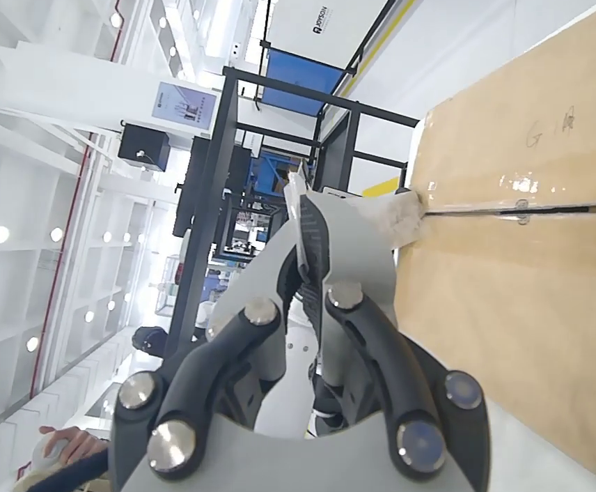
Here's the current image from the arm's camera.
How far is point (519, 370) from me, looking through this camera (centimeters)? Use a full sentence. From where the picture was taken, point (519, 370) is about 20 centimeters away.
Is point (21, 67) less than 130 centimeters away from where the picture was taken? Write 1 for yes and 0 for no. 0
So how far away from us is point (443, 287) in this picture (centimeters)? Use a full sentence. In camera coordinates, point (443, 287) has a depth of 28 centimeters.
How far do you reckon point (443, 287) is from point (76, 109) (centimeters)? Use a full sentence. distance from point (443, 287) to point (76, 109) is roughly 405 centimeters
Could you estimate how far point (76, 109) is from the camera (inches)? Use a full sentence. Point (76, 109) appears at a camera distance of 129 inches.
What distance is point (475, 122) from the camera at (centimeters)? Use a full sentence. The camera is separated from point (475, 122) by 26 centimeters.
